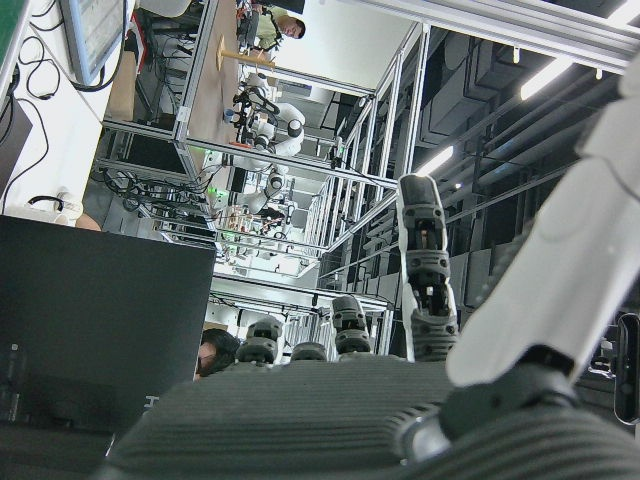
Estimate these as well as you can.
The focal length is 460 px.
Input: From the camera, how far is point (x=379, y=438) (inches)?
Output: Approx. 2.9 in.
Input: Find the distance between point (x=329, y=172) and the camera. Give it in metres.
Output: Approx. 2.345 m.
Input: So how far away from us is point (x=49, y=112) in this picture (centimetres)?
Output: Approx. 93.2 cm.
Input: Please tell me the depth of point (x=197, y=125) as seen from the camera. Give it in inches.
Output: Approx. 98.2 in.
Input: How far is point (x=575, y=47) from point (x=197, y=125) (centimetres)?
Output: Approx. 215.4 cm.
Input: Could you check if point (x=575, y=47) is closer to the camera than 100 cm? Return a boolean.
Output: True
